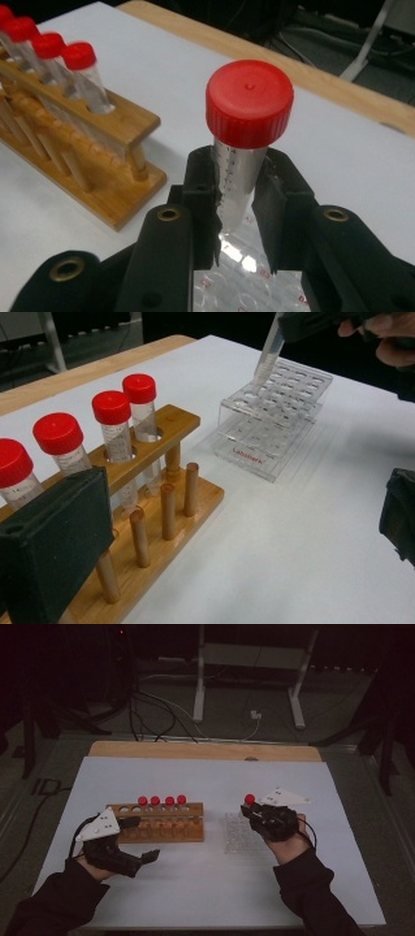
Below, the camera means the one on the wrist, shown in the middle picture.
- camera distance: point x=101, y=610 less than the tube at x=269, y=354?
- yes
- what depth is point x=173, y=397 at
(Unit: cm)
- 43.5 cm, roughly.
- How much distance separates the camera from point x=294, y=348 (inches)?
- Its depth is about 39.1 in.
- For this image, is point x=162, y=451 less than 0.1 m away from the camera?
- no
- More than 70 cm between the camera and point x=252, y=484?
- no
